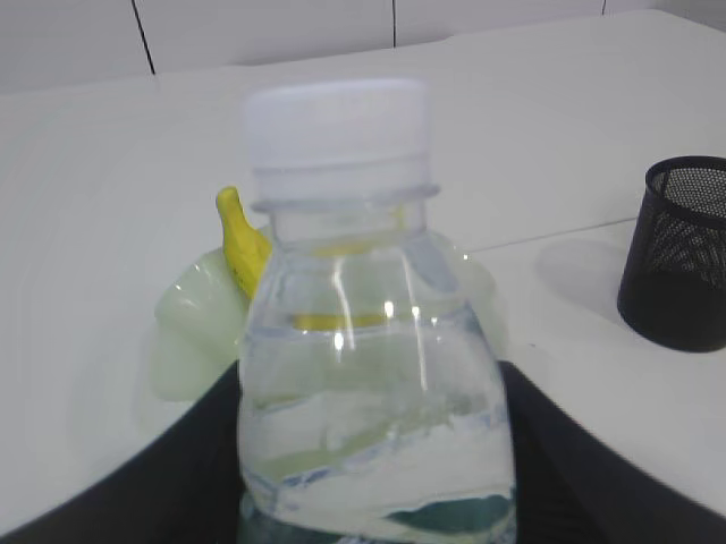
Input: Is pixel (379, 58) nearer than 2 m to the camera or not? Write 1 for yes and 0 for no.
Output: 1
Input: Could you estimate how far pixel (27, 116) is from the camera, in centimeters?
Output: About 77.6 cm.
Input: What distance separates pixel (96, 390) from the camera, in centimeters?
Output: About 36.0 cm.
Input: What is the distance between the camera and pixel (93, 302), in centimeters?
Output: About 43.5 cm.
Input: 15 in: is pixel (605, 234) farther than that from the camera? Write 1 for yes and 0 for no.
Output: 1
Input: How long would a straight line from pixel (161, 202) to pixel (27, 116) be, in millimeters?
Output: About 366 mm.
